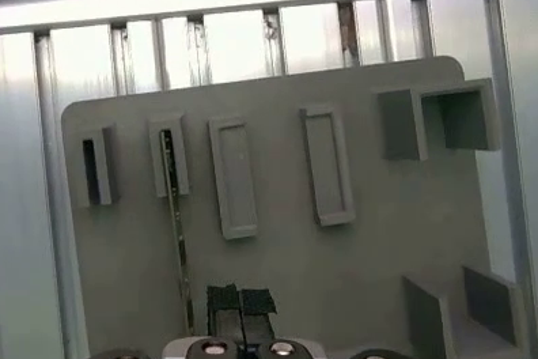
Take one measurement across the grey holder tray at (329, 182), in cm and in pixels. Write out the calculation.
True span ≈ 20.6 cm
Edge pixels: (79, 260), (481, 210)
Span in pixels = √((481 - 79)² + (260 - 210)²) = 405 px
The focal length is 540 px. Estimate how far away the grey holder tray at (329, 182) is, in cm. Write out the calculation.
Distance = focal length · true span / span in pixels = 540 · 20.6 / 405 = 27.5 cm
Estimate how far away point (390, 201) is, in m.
0.27
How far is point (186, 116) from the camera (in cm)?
27.0
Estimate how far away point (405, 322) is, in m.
0.27
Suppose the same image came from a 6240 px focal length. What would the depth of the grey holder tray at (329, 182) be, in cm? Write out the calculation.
Distance = focal length · true span / span in pixels = 6240 · 20.6 / 405 = 317.4 cm
